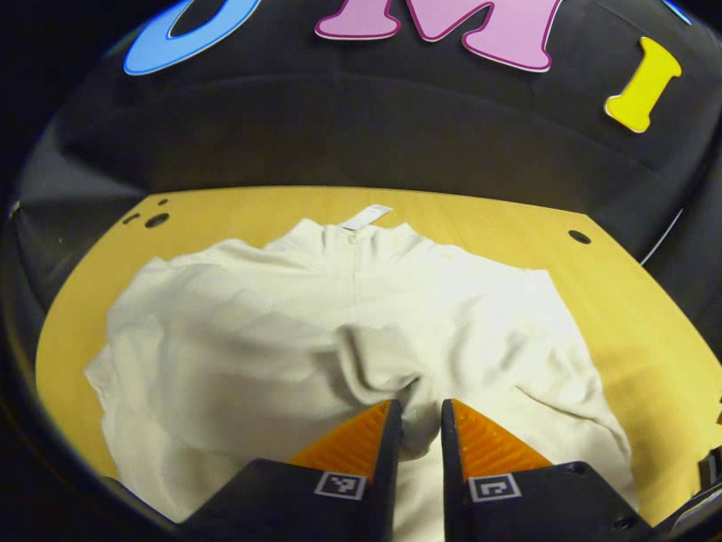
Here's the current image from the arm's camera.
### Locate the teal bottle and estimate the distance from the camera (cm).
Not in the image.

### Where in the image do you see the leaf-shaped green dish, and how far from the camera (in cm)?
No leaf-shaped green dish in this image.

